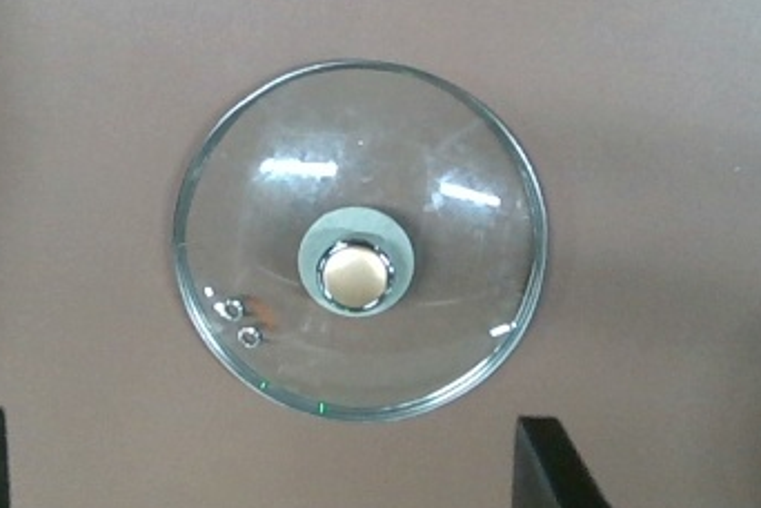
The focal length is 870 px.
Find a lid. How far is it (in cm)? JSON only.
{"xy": [361, 210], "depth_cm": 53.4}
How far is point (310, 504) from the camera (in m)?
0.597
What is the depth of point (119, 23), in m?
0.551
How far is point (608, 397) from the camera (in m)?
0.572
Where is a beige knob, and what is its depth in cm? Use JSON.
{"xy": [357, 272], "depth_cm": 50.5}
